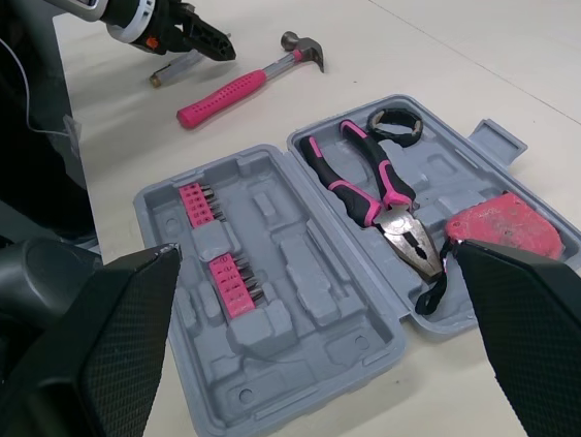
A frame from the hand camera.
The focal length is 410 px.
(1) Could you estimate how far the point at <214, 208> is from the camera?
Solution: ~11.8 inches
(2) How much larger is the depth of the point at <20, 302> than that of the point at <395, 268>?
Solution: ~4.2 inches
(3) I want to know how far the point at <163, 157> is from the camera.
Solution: ~14.4 inches
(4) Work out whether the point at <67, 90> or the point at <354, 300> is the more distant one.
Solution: The point at <67, 90>
